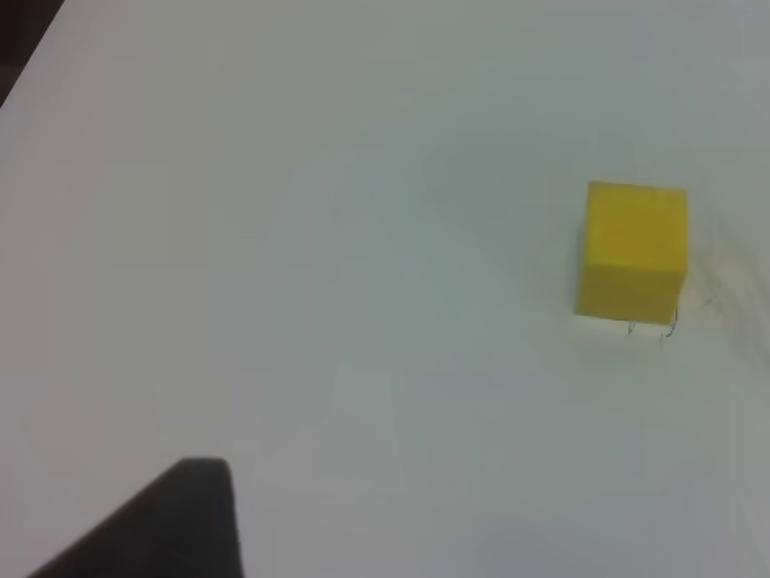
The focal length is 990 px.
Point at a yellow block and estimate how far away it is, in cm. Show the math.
Position in the image: (635, 254)
Edge pixels: (584, 248), (686, 258)
Size in pixels = √((686 − 584)² + (258 − 248)²) = 102 px
Physical size ≈ 3.8 cm
Depth = focal length × physical size ÷ size in pixels = 990 × 3.8 ÷ 102 = 36.9 cm
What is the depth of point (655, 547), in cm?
35.5
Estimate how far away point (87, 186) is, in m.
0.446
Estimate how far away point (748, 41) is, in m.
0.497
